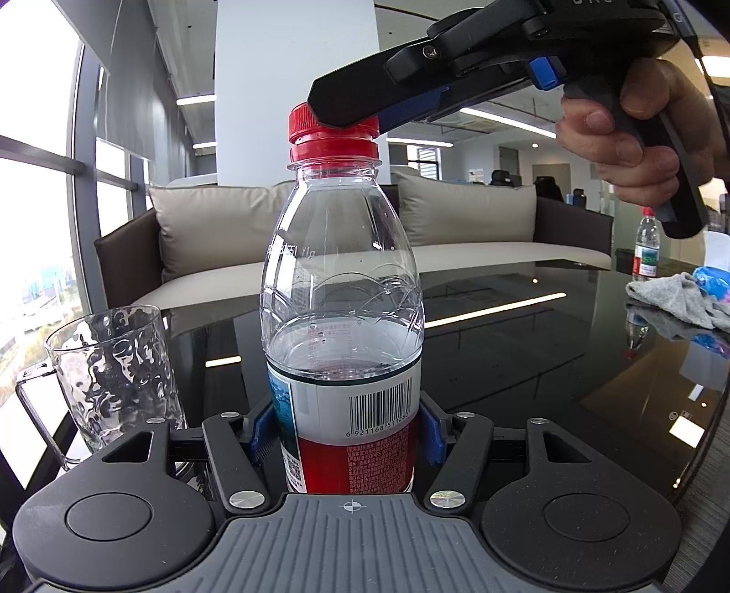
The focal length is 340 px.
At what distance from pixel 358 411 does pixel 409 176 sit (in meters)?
1.387

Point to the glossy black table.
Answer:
[525, 366]

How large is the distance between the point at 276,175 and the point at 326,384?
1.580 meters

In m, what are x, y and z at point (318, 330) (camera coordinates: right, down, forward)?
(-0.011, 0.003, 0.103)

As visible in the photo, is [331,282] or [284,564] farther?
[331,282]

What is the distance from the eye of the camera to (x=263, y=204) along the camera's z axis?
3.464ft

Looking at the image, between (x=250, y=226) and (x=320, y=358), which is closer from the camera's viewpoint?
(x=320, y=358)

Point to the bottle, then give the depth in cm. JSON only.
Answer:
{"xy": [341, 314], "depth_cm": 10.3}

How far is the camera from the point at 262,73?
1.300 meters

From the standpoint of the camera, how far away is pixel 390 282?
0.106 m

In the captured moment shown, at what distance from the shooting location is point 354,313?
0.103 meters

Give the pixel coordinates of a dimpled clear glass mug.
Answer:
(115, 370)

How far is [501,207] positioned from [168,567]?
1.688m

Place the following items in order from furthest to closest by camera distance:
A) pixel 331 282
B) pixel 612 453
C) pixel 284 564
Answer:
pixel 612 453 → pixel 331 282 → pixel 284 564

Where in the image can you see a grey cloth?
[680, 300]

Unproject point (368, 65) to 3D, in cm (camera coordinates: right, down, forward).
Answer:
(0.5, -7.9, 8.3)

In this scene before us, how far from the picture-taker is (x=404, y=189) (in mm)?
1326

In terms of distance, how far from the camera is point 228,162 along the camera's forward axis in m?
1.392

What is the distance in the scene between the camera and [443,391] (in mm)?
275

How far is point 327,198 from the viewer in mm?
103

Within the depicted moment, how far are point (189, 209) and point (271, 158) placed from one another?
61.1 cm
